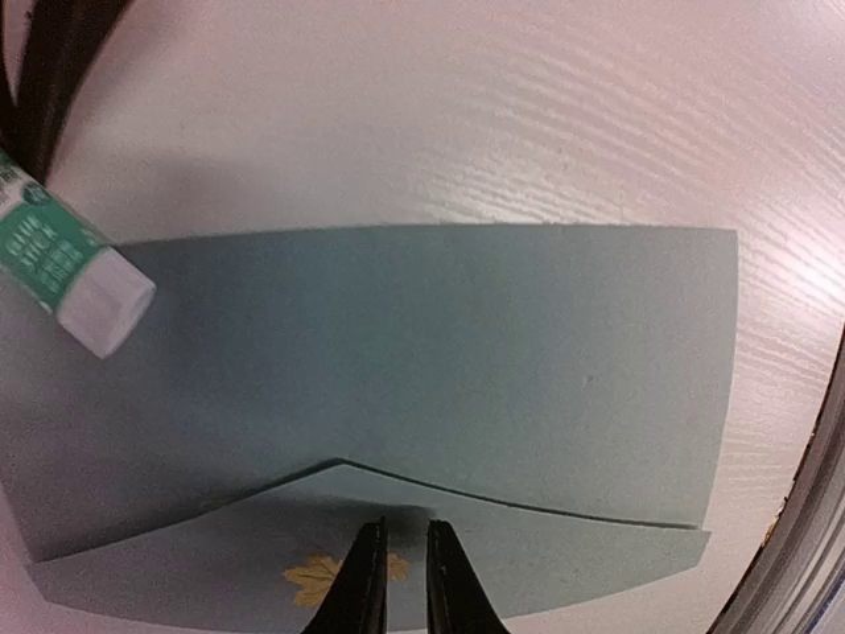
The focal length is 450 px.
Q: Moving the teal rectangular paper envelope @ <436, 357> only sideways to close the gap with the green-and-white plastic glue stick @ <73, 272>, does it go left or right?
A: left
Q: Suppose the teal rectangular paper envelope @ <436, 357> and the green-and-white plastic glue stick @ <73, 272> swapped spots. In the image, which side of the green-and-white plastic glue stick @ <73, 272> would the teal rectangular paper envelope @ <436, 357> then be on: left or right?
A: left
